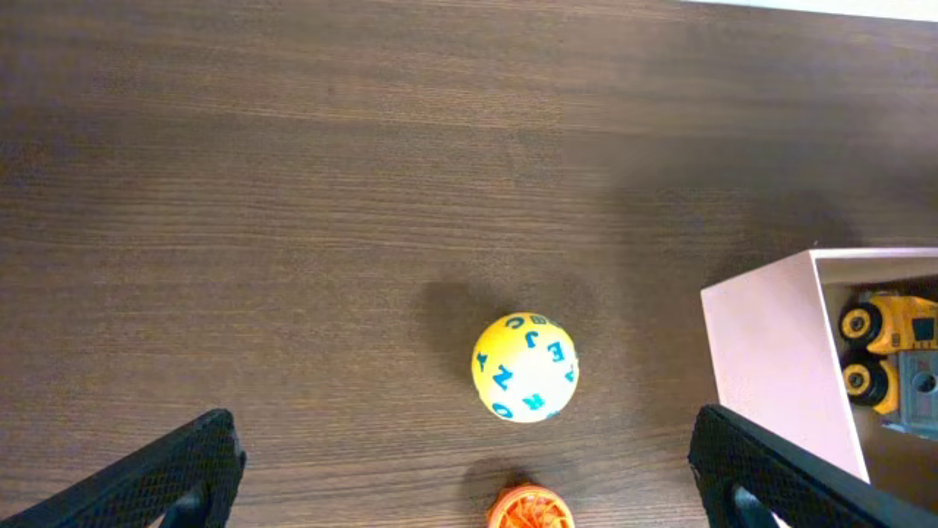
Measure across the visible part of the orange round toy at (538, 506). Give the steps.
Actual span ≈ 4.4 cm
Edge pixels: (494, 506), (566, 506)
Span in pixels = 566 - 494 = 72 px
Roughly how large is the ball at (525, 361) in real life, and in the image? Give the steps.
Actual span ≈ 6.3 cm
Edge pixels: (525, 313), (525, 421)
Span in pixels = 421 - 313 = 108 px
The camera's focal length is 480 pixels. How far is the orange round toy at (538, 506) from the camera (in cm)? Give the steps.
Depth = focal length × actual span / span in pixels = 480 × 4.4 / 72 = 29.3 cm
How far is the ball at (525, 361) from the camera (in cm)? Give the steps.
Depth = focal length × actual span / span in pixels = 480 × 6.3 / 108 = 28.0 cm
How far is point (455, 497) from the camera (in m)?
0.305
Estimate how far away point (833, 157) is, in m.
0.422
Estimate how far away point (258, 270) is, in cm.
33.0
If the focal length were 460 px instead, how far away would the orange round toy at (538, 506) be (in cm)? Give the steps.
Depth = focal length × actual span / span in pixels = 460 × 4.4 / 72 = 28.1 cm
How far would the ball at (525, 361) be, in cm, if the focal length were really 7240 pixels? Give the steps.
Depth = focal length × actual span / span in pixels = 7240 × 6.3 / 108 = 422.3 cm
